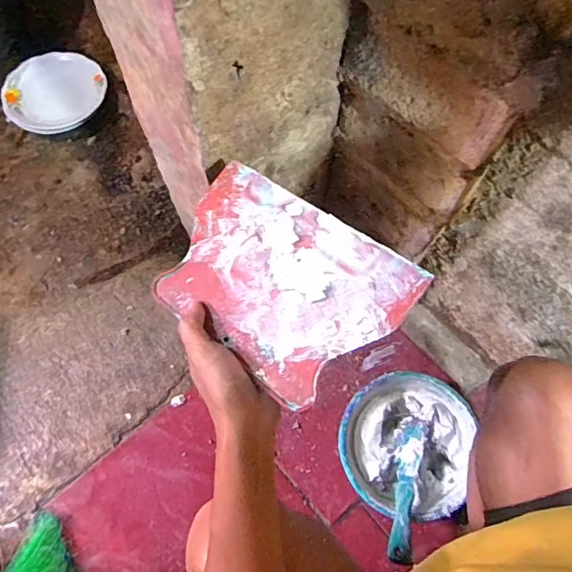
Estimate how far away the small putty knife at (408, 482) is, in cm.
68.5
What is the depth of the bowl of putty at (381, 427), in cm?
73.2
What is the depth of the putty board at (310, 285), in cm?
40.3
